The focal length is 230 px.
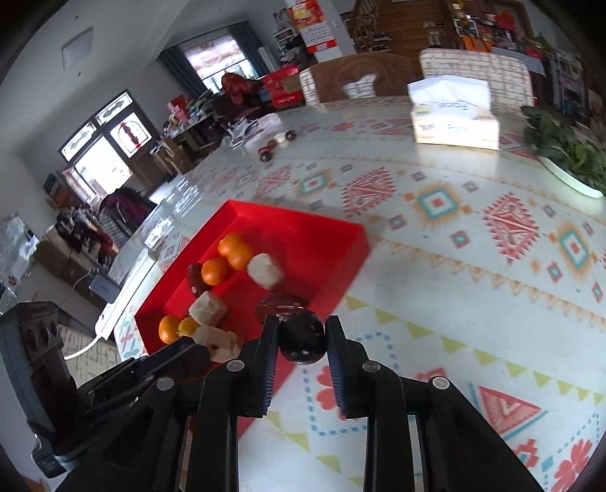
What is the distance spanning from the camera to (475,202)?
0.202m

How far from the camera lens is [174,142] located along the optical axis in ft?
11.590

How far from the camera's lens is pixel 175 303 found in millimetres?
303

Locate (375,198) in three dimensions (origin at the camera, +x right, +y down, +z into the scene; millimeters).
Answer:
(94, -78, 270)

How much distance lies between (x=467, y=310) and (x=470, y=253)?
0.058 metres

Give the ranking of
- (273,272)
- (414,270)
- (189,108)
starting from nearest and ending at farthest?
(414,270) → (273,272) → (189,108)

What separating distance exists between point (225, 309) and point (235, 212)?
183mm

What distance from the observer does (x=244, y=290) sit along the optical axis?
0.858ft

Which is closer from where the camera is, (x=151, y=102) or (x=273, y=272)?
(x=273, y=272)

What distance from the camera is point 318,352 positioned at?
10.6cm

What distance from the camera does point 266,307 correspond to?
197 mm

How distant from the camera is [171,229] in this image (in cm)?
48.0

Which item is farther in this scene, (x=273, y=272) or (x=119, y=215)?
(x=119, y=215)

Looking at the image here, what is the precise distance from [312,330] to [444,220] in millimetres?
194

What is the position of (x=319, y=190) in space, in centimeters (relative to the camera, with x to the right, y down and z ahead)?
(2.9, -10.2, 32.4)

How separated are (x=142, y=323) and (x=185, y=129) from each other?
440.6cm

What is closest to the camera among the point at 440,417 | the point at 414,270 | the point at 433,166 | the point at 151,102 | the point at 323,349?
the point at 440,417

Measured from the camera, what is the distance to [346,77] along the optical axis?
2.184 ft

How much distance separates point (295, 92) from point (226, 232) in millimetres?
2665

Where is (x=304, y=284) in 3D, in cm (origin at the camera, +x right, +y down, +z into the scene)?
(0.5, 2.4, 23.2)

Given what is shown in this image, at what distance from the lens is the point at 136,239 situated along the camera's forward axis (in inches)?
23.30

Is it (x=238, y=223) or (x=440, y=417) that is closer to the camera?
(x=440, y=417)

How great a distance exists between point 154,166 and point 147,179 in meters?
0.333
